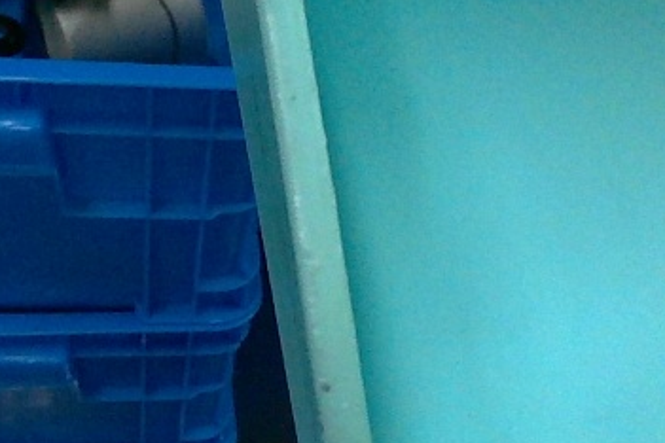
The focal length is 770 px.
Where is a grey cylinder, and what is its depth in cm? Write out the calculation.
Location: (127, 14)
Endpoints: (45, 34), (204, 8)
Apparent size = √((204 − 45)² + (34 − 8)²) = 161 px
Actual size ≈ 10.6 cm
Distance from the camera = focal length × actual size / apparent size = 770 × 10.6 / 161 = 50.7 cm
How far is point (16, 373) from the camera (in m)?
0.41
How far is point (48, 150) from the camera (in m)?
0.30
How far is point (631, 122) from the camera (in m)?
0.18
